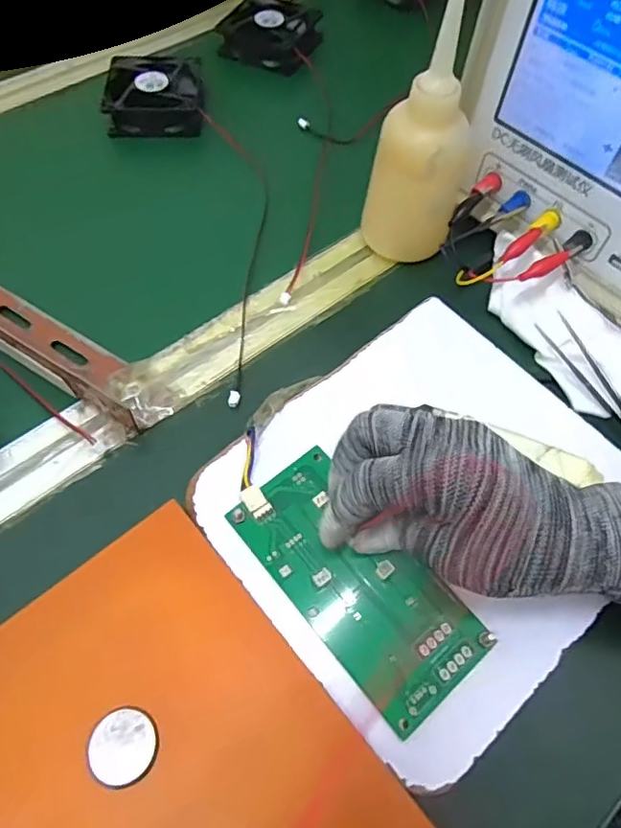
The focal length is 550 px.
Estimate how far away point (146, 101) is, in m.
0.469
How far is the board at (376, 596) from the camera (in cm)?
27.8
